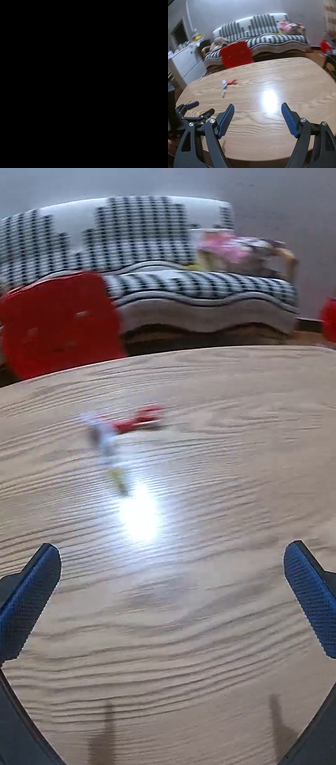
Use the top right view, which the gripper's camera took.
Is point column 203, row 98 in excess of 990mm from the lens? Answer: No
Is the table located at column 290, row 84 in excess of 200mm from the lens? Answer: Yes
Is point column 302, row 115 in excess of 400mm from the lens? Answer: No
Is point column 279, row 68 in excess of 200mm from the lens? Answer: Yes
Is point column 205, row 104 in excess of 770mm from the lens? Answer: No
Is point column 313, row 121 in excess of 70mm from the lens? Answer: Yes
